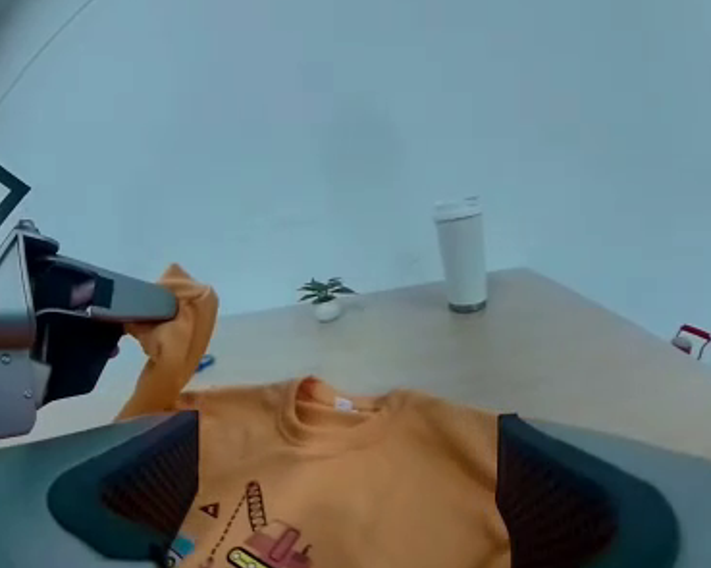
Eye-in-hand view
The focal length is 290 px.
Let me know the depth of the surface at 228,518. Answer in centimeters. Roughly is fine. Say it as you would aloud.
eighteen centimetres
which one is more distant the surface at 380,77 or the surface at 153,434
the surface at 380,77
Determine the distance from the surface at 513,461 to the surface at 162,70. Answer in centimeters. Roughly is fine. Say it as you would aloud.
one hundred eleven centimetres
